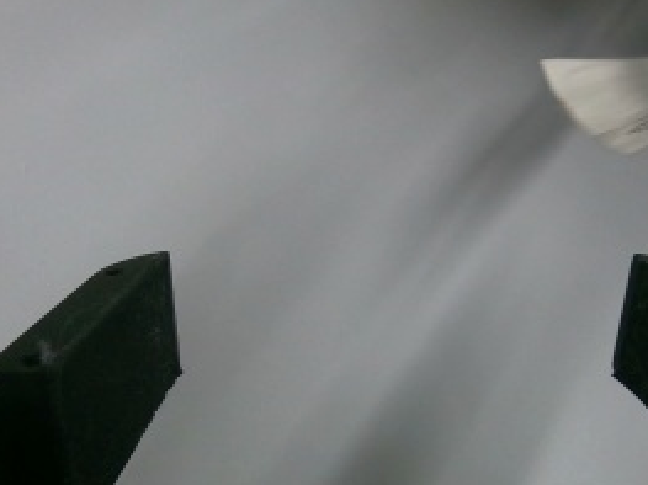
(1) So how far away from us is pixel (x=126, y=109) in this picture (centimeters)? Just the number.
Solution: 18.7
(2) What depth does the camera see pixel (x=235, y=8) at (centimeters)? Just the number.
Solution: 20.9
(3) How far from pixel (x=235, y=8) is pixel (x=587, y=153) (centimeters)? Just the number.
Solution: 14.5
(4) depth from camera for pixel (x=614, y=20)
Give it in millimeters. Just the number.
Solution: 220
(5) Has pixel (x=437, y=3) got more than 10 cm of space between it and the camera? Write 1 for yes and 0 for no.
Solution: 1
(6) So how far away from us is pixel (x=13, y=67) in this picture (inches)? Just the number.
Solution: 7.5
